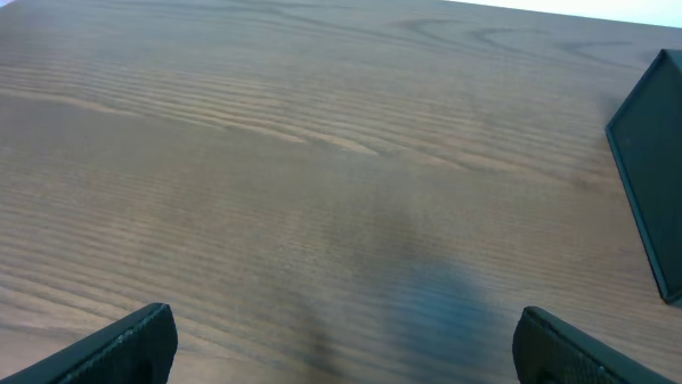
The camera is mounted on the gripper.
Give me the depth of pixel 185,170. 29.9 cm
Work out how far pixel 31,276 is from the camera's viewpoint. 23.4 cm
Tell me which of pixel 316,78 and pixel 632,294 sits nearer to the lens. pixel 632,294
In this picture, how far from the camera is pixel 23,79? 37.8 cm
